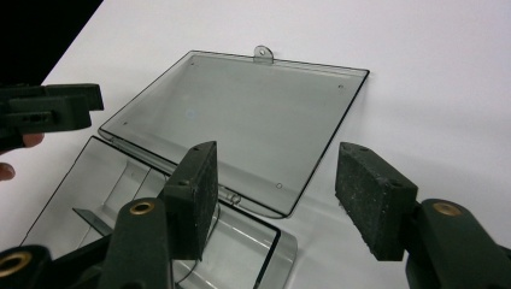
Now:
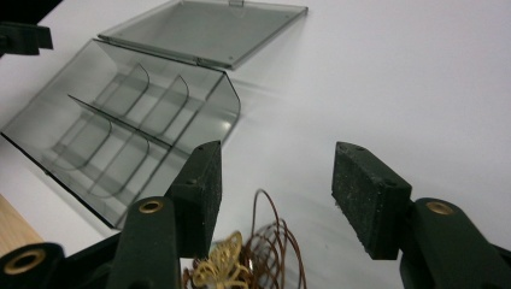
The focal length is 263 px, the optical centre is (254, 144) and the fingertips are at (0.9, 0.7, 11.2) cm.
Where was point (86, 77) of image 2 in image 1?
[89, 184]
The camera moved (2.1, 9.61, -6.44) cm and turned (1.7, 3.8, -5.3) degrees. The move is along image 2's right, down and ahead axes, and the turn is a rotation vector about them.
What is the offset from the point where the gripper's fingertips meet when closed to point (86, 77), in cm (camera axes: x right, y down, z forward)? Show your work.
In image 1: (89, 184)
Lens distortion: small
Without the rotation = (89, 184) rotated by (-1.7, -3.8, 5.3) degrees = (59, 177)
Shift in y = 177 - 77 = 100 px
Pixels from centre = 177 - 144 = 33 px
Depth = (focal length · move down - pixels from centre · move ahead) / shift = (263 · 9.61 - 33 · (-6.44)) / 100 = (2527.43 - (-212.52)) / 100 = 2739.95 / 100 = 27.4 cm
Right of the camera ≈ -17.8 cm
Down from the camera ≈ -7.0 cm
Offset = (right, down, depth) - fingertips = (-17.8, -7.0, 27.4) - (0.9, 0.7, 11.2) = (-18.7, -7.7, 16.2) cm
Is that point where the fingertips would close? no
